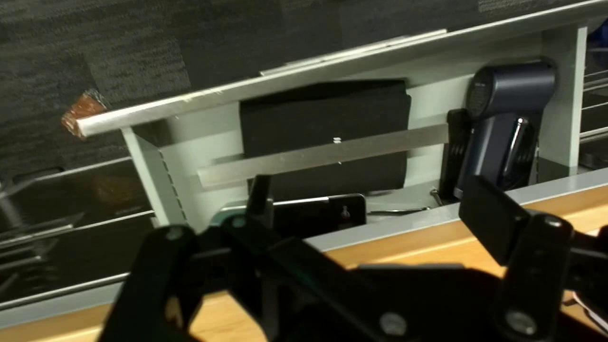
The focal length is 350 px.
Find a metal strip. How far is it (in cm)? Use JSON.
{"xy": [294, 162], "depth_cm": 46.8}
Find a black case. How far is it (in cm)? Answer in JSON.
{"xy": [327, 118], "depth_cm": 45.7}
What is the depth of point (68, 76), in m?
1.22
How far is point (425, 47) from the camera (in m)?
0.39
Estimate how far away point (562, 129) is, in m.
0.50
